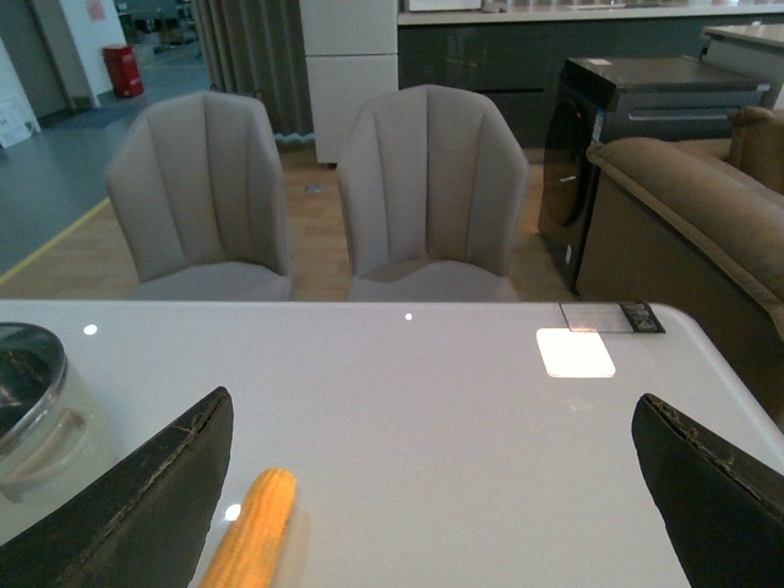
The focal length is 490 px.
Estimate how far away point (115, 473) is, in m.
0.07
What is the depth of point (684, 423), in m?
0.09
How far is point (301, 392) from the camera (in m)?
0.62
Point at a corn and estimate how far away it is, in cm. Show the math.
Pixel: (254, 532)
Endpoints: (233, 524), (282, 546)
Apparent size = sqrt((282 - 233)**2 + (546 - 524)**2) = 54 px
True size ~ 4.4 cm
Distance = focal length * true size / apparent size = 490 * 4.4 / 54 = 39.9 cm
